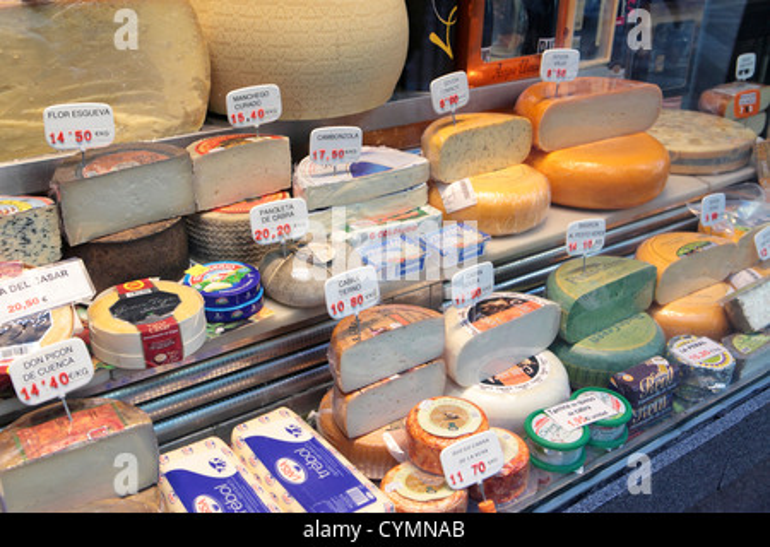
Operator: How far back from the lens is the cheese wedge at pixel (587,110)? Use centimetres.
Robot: 189.0 cm
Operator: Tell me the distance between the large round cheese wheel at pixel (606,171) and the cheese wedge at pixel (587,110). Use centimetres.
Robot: 13.1 cm
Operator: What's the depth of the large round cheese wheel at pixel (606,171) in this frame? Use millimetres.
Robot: 1823 mm
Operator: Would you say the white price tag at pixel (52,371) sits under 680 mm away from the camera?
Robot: no
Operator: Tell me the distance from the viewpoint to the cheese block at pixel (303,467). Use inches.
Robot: 57.1 in
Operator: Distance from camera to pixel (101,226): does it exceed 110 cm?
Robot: yes
